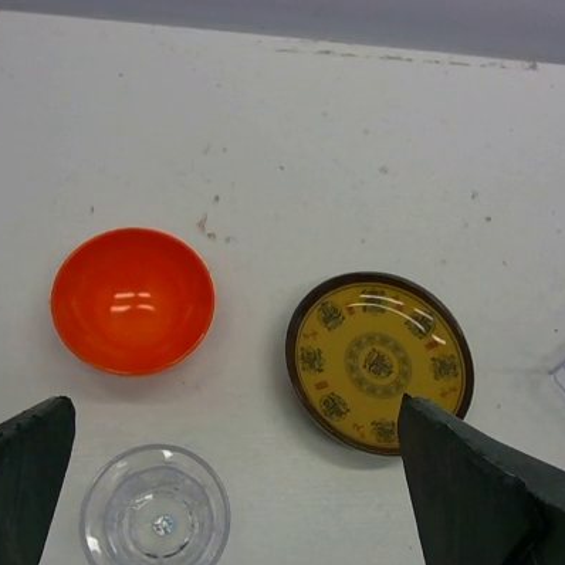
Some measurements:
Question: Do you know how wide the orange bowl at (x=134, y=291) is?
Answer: 11.2 cm

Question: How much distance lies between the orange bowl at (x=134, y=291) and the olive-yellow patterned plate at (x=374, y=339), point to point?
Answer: 19.1 cm

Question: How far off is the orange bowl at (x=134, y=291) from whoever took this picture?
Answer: 41.6 cm

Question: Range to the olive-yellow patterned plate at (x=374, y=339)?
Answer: 44.4 cm

